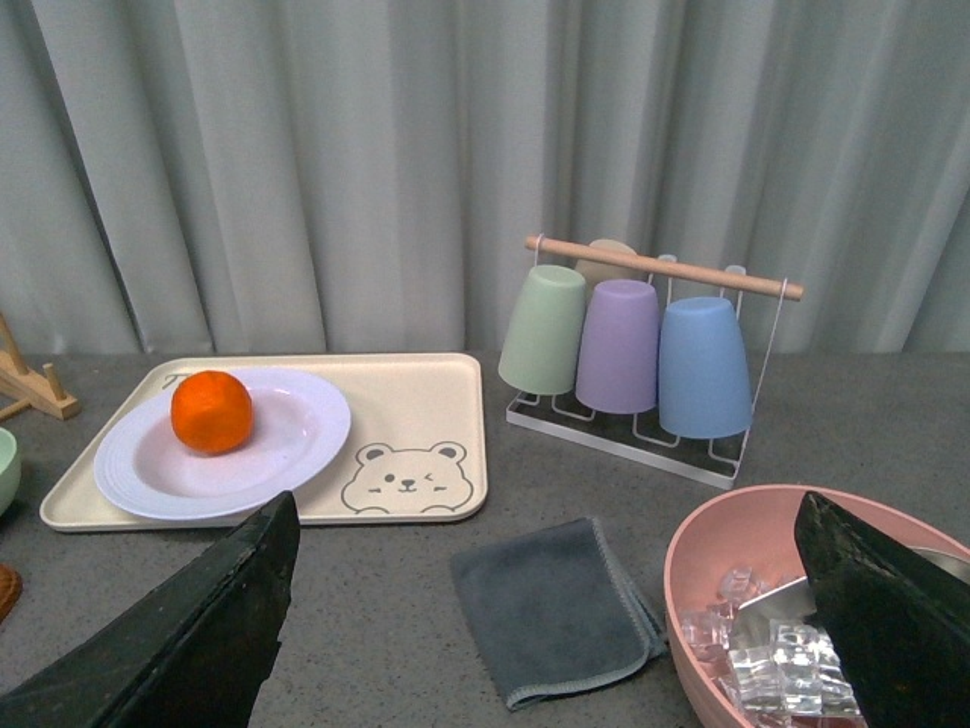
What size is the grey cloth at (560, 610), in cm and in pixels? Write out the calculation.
Physical size ≈ 12.0 cm
Edges: (474, 635), (636, 590)
Apparent size = √((636 - 474)² + (635 - 590)²) = 168 px
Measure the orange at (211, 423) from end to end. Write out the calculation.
Physical size ≈ 7.9 cm
Edges: (211, 370), (211, 454)
Apparent size = 454 - 370 = 84 px
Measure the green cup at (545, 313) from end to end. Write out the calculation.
Physical size ≈ 12.2 cm
Edges: (534, 394), (552, 266)
Apparent size = √((552 - 534)² + (394 - 266)²) = 129 px
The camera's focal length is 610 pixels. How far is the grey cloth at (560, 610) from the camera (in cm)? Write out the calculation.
Distance from the camera = focal length × physical size / apparent size = 610 × 12.0 / 168 = 43.6 cm
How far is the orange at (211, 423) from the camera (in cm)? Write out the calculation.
Distance from the camera = focal length × physical size / apparent size = 610 × 7.9 / 84 = 57.4 cm
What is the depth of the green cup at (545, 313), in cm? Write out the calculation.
Distance from the camera = focal length × physical size / apparent size = 610 × 12.2 / 129 = 57.7 cm
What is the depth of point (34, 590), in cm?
44.5
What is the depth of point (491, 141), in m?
0.655
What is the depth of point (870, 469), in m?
0.574
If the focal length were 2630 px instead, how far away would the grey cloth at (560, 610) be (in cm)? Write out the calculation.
Distance from the camera = focal length × physical size / apparent size = 2630 × 12.0 / 168 = 187.9 cm
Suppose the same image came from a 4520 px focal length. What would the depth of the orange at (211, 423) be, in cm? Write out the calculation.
Distance from the camera = focal length × physical size / apparent size = 4520 × 7.9 / 84 = 425.1 cm
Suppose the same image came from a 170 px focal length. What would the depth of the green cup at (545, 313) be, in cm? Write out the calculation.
Distance from the camera = focal length × physical size / apparent size = 170 × 12.2 / 129 = 16.1 cm
